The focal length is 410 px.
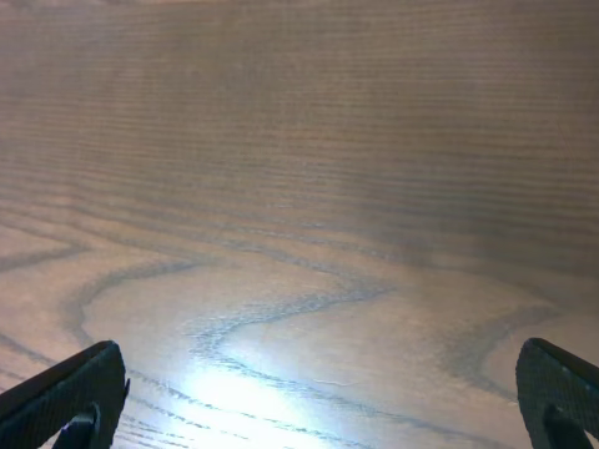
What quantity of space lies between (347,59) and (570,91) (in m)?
0.12

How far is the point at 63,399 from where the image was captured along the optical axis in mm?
75

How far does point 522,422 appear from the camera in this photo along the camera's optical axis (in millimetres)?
189

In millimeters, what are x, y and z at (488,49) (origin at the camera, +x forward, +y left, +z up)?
(224, -108, 100)

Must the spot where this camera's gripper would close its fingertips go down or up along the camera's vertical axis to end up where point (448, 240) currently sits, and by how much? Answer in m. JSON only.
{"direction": "up", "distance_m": 0.026}

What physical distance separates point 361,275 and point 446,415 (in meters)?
0.08

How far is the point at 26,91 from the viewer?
12.01 inches

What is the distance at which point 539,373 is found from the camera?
0.277 ft

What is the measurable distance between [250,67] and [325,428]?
0.22m

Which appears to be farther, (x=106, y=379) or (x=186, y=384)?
(x=186, y=384)

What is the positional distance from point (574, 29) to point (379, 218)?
14.9cm

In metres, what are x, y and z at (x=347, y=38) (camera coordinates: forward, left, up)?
(0.248, -0.030, 0.115)

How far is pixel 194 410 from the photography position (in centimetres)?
23.0

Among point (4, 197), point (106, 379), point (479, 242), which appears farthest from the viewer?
point (4, 197)

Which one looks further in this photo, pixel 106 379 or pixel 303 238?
pixel 303 238

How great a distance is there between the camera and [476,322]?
20.1cm

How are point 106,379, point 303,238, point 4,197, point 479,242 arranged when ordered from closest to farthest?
point 106,379 → point 479,242 → point 303,238 → point 4,197

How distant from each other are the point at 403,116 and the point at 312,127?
2.11 inches

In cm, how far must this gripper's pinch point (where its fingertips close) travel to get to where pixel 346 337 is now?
12.6

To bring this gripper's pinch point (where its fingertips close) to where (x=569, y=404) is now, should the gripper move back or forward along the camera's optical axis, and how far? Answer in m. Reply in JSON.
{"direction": "back", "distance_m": 0.020}

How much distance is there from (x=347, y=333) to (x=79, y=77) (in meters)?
0.26

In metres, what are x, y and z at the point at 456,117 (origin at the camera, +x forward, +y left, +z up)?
(0.222, -0.088, 0.060)

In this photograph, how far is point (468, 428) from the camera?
0.19 meters

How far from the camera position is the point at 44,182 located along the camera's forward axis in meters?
0.29

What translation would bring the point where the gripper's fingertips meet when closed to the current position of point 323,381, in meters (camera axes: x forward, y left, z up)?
(0.120, -0.010, -0.049)

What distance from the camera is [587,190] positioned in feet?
0.65
